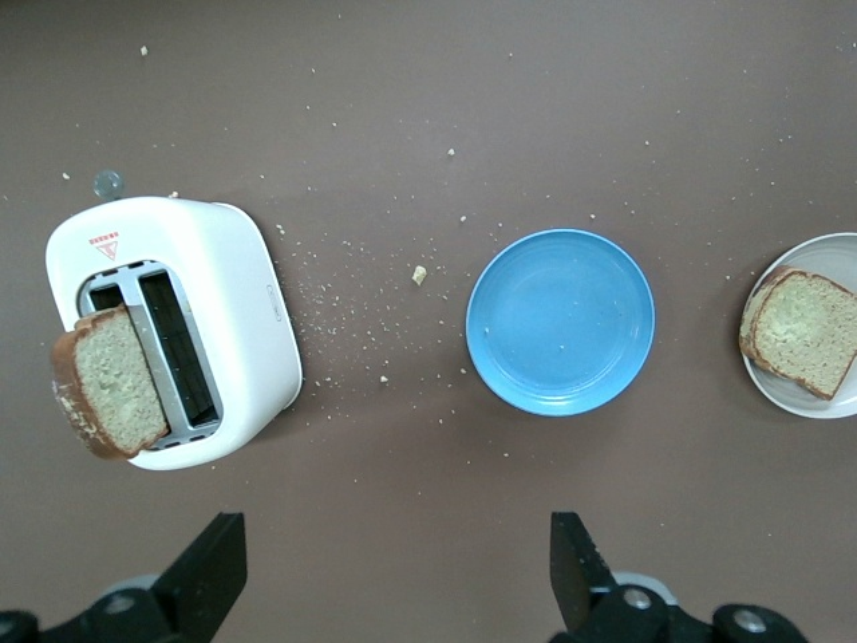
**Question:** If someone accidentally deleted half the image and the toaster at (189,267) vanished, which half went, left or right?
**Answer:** left

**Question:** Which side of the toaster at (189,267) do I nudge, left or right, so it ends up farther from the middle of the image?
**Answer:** right

